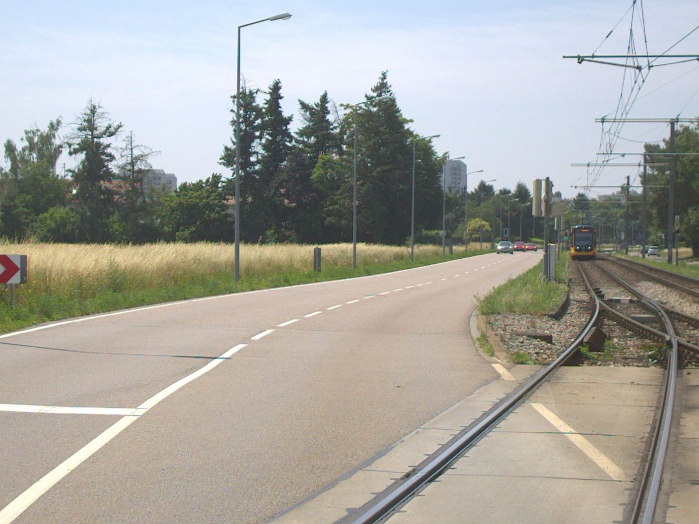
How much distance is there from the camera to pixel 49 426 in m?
13.6

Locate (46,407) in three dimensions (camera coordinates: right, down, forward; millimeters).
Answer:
(-2642, 1256, 14823)

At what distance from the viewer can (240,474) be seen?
438 inches

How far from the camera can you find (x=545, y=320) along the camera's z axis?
32.5 m

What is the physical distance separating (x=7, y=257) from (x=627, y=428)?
1739cm

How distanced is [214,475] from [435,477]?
1494 millimetres

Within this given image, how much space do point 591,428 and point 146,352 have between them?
884 cm

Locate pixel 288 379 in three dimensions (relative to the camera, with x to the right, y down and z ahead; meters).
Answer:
(-0.66, 1.26, 18.41)

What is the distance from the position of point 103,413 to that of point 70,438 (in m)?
1.66

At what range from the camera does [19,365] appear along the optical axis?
19.4 m

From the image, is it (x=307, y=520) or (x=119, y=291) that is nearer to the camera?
(x=307, y=520)

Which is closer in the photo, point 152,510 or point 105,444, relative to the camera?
point 152,510

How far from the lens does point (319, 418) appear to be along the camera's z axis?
14.6 m

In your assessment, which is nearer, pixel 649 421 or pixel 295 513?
pixel 295 513

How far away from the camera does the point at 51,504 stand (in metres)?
9.71

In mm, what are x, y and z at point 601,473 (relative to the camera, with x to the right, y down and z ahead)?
(1700, 1419, 11591)

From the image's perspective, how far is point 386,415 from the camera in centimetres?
1500

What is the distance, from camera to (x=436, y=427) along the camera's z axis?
14237mm

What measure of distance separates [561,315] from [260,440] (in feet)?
75.4

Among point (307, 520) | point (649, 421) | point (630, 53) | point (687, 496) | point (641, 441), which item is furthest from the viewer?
point (630, 53)

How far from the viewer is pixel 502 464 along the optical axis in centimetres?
1201

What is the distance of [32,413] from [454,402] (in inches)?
165

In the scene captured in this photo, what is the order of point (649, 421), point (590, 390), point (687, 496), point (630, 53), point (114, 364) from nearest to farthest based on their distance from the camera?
1. point (687, 496)
2. point (649, 421)
3. point (590, 390)
4. point (114, 364)
5. point (630, 53)
